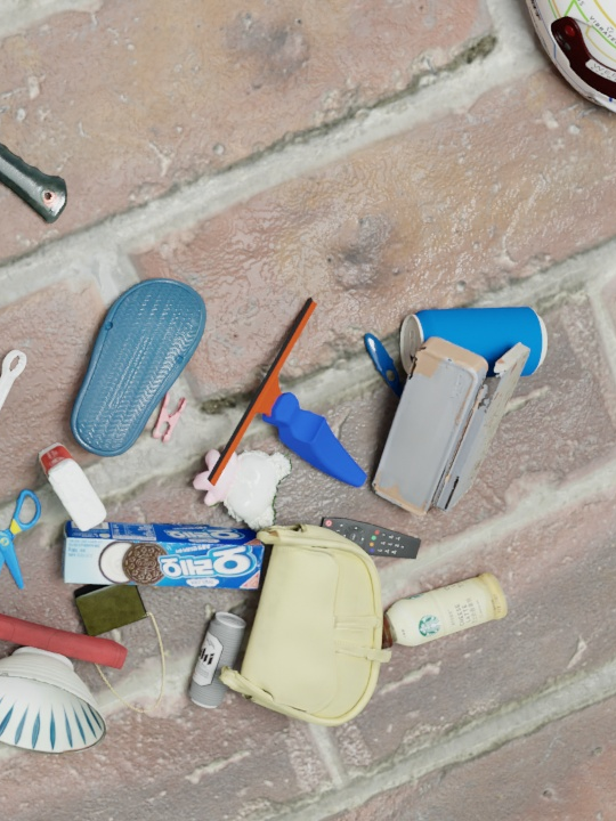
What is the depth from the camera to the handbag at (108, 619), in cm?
123.2
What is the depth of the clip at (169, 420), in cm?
118.3
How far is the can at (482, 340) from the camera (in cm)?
117.8
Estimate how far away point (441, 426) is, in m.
1.12
